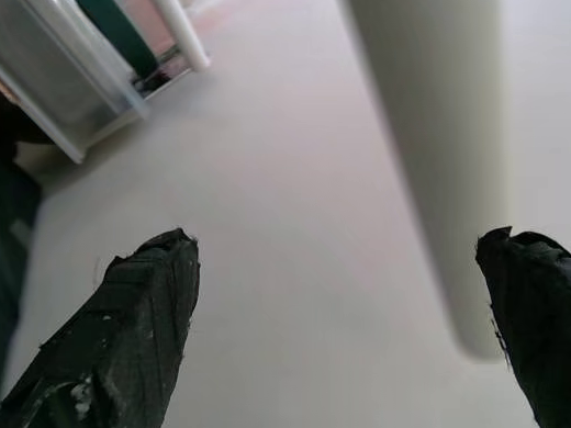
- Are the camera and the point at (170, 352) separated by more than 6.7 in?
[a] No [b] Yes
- [a] No
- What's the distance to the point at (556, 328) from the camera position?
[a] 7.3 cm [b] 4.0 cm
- [a] 7.3 cm
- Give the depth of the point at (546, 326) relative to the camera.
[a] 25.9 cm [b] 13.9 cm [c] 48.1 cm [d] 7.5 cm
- [d] 7.5 cm
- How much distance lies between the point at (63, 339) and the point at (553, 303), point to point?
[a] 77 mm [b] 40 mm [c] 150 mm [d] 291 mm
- [a] 77 mm
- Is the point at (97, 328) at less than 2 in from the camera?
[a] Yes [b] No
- [b] No
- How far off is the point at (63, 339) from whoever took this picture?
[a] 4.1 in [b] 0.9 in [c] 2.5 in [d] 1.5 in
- [c] 2.5 in
